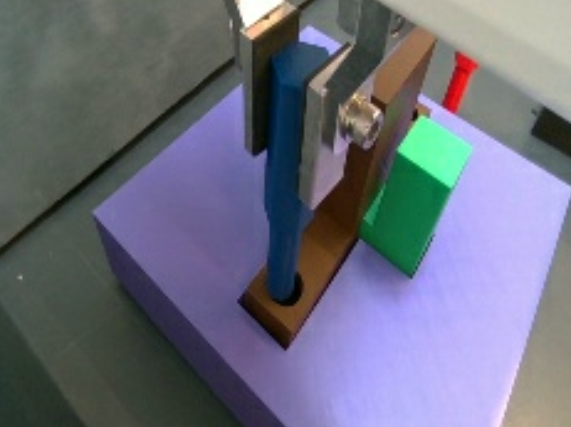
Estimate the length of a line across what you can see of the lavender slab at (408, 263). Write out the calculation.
Real size ≈ 24.1 cm
Endpoints: (236, 413), (526, 162)
Size in the image = sqrt((526 - 236)^2 + (413 - 162)^2) = 384 px
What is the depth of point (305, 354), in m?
0.198
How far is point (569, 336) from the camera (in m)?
0.273
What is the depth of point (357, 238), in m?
0.240
